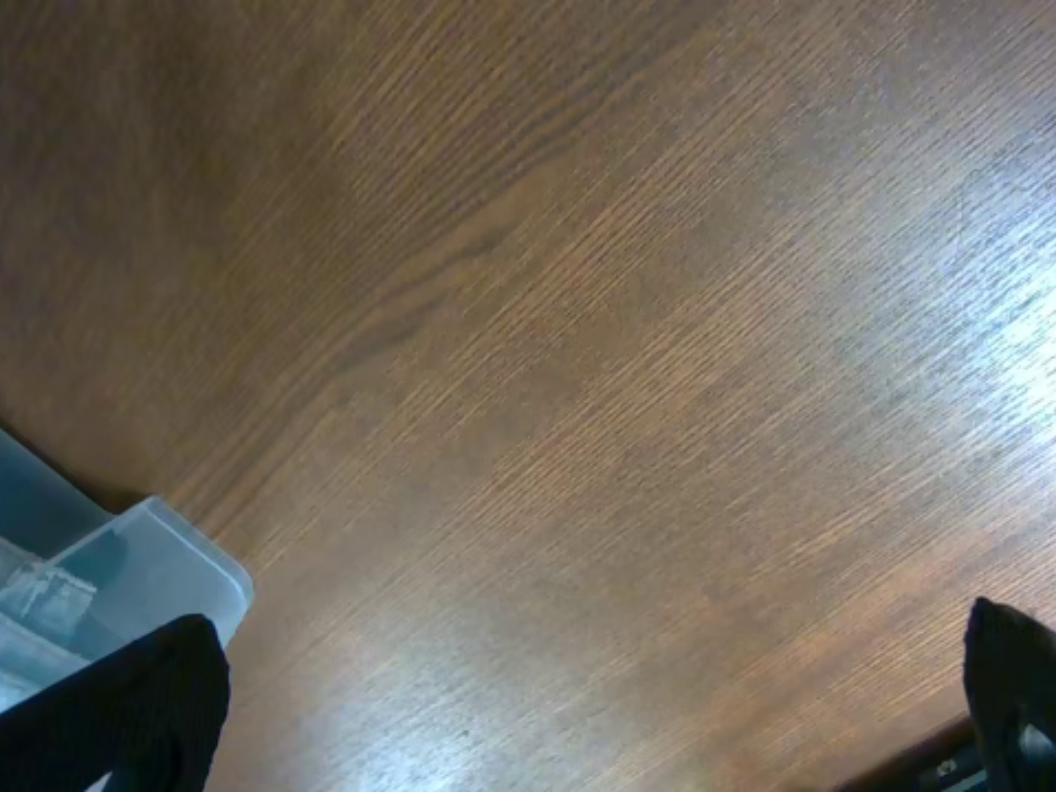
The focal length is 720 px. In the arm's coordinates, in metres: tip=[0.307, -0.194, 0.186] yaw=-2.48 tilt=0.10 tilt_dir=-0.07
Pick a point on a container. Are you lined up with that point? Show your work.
Container: at (20, 579)
Spot straight below the gripper: (603, 305)
Offset right in the image ~ -0.218 m
Offset up in the image ~ -0.095 m
Image right, in the arm's axes = (cos(yaw), sin(yaw)) = (cos(-2.48), sin(-2.48)) = (-0.789, -0.614)
Image up, in the arm's axes = (-sin(yaw), cos(yaw)) = (0.614, -0.789)
Move = offset right * image right + offset up * image up = -0.218 * (-0.789, -0.614) + (-0.095) * (0.614, -0.789) = (0.114, 0.209) m
Target = tip + move = (0.307, -0.194) + (0.114, 0.209) = (0.421, 0.015) m
Distance to move = sqrt(0.114**2 + 0.209**2) = 0.238 m
Lined up (within 0.02 m)? 0.238 >= 0.02, so no
